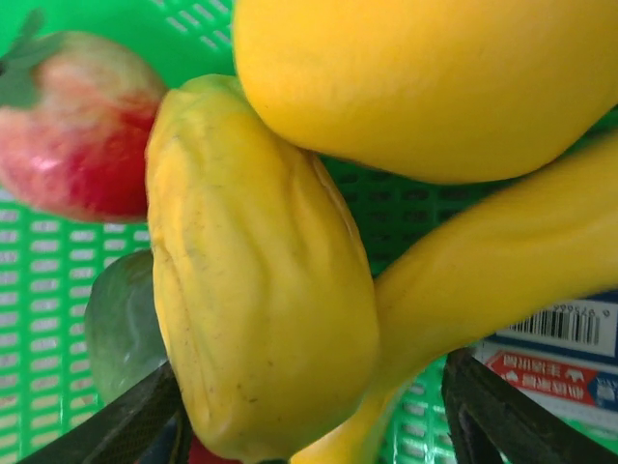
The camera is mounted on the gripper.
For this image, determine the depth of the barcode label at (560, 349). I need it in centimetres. I'd say 9.6 centimetres.
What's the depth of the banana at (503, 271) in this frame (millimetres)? It's about 81 millimetres away.
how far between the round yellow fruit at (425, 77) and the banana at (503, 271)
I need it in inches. Somewhere around 1.8 inches.
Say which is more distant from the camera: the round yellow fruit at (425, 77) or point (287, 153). Point (287, 153), I'd say.
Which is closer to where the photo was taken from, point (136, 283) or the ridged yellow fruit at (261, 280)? The ridged yellow fruit at (261, 280) is nearer the lens.
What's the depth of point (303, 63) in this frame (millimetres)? About 71 millimetres.
